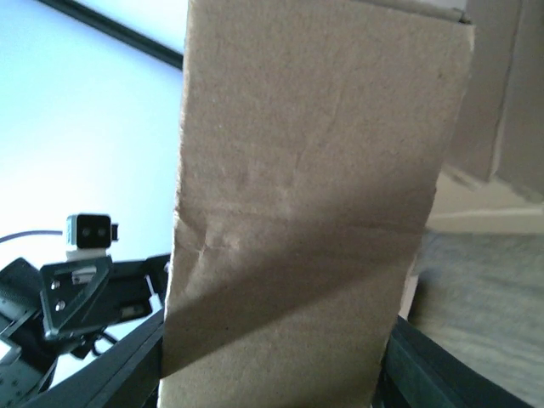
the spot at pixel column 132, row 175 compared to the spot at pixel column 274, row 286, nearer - the spot at pixel column 274, row 286
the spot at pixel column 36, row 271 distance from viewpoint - 15.4 in
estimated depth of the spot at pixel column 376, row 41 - 2.4 in
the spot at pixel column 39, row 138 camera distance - 28.2 in
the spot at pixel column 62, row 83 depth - 28.9 in
